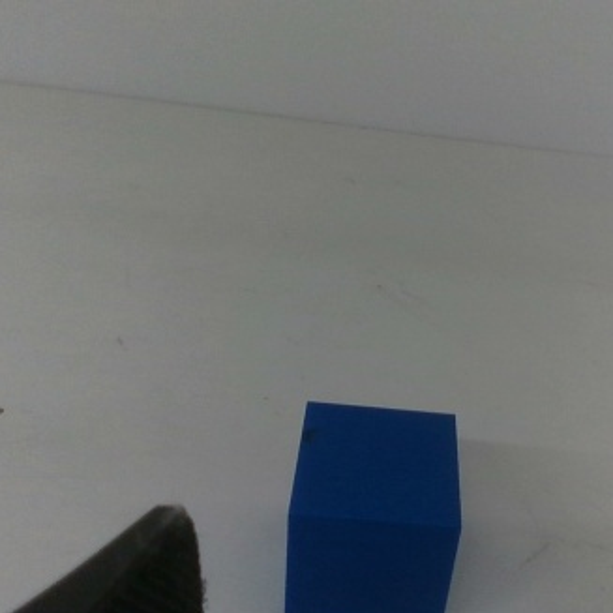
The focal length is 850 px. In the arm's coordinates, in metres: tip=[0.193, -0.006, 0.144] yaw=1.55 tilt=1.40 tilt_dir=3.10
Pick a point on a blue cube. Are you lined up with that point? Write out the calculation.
Blue cube: at (373, 516)
Going straight down, the gripper lands: below the image
Gap right in the image ~ -0.007 m
Gap up in the image ~ 0.094 m
Image right, in the arm's axes = (cos(yaw), sin(yaw)) = (cos(1.55), sin(1.55)) = (0.021, 1.000)
Image up, in the arm's axes = (-sin(yaw), cos(yaw)) = (-1.000, 0.021)
Move = gap right * image right + gap up * image up = -0.007 * (0.021, 1.000) + 0.094 * (-1.000, 0.021) = (-0.094, -0.005) m
Goal = tip + move = (0.193, -0.006) + (-0.094, -0.005) = (0.099, -0.011) m
Distance to move = sqrt((-0.094)**2 + (-0.005)**2) = 0.094 m
Lined up (within 0.02 m)? 0.094 >= 0.02, so no
